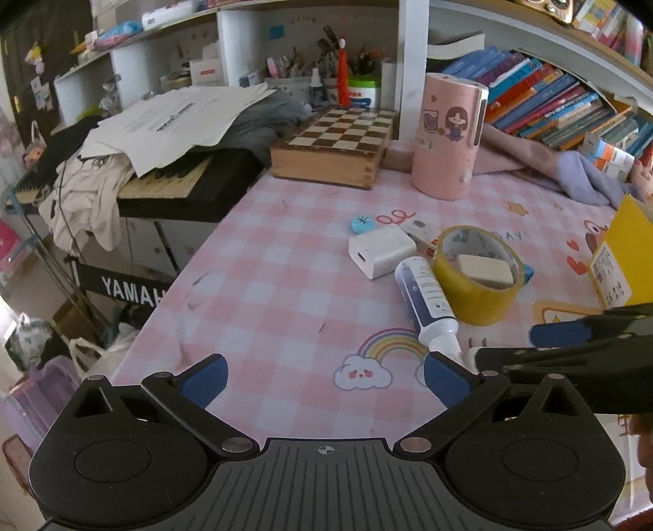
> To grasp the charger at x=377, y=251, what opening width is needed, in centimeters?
About 5.9cm.
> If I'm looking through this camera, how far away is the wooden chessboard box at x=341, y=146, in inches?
Looks like 15.4in.
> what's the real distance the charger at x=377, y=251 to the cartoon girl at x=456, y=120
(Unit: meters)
Estimated: 0.200m.
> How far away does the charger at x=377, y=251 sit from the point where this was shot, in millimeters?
Approximately 275mm.
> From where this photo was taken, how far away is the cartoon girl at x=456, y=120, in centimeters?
It's 30.4cm away.
